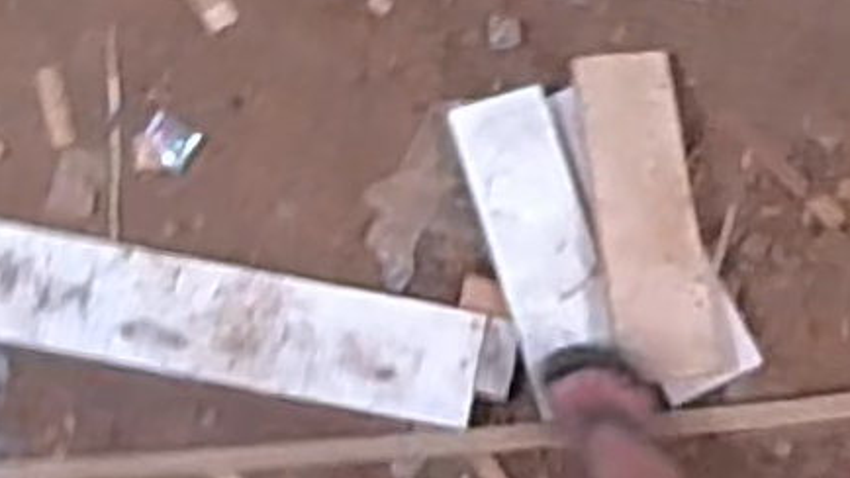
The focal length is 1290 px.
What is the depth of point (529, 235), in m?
1.41
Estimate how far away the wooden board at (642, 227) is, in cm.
141.8
